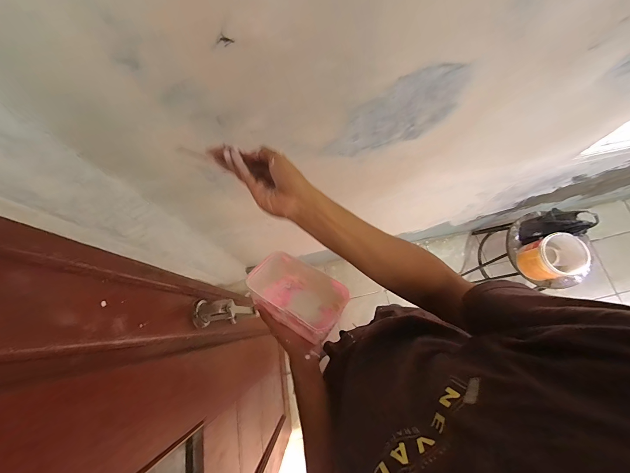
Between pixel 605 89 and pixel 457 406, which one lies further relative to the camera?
pixel 605 89

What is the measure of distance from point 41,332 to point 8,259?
0.222ft

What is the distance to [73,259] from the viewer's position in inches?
10.78

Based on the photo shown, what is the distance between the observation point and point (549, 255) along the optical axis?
108.8 cm

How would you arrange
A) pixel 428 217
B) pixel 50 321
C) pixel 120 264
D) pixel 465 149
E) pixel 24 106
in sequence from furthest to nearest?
1. pixel 428 217
2. pixel 465 149
3. pixel 24 106
4. pixel 120 264
5. pixel 50 321

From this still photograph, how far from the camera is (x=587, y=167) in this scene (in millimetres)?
1112

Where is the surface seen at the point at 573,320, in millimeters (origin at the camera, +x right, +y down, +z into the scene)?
(248, 81, 277)

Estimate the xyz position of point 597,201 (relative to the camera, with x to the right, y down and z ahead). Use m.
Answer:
(1.699, -0.211, 1.736)

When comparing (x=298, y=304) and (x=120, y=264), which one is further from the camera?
(x=298, y=304)

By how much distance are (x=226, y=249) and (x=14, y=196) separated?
763 millimetres

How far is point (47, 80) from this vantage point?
350 mm

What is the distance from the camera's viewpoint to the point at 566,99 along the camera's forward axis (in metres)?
0.697

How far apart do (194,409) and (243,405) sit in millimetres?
257

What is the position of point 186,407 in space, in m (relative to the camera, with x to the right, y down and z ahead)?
(-0.223, 0.296, 0.499)

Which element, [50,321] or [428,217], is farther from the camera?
[428,217]

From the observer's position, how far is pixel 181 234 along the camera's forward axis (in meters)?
0.773

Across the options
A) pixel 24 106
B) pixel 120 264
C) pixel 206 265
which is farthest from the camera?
pixel 206 265

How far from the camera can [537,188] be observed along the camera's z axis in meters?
1.177

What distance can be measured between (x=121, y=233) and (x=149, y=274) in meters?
0.215

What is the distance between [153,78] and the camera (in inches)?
14.55

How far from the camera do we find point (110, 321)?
1.039 ft

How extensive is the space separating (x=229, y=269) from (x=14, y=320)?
0.918 m

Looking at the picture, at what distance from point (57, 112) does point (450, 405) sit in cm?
59.0
